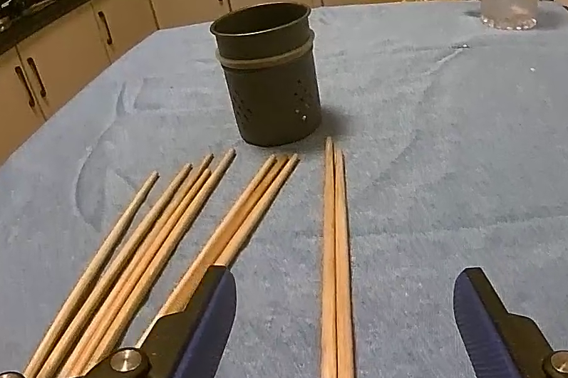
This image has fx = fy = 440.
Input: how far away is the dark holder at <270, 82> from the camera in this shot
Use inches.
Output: 12.8
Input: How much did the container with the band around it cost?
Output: I can't tell its price from a photo.
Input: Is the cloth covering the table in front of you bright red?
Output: No, the cloth is blue.
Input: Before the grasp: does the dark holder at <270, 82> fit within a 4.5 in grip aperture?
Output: yes
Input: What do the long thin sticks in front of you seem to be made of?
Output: Wood or bamboo.
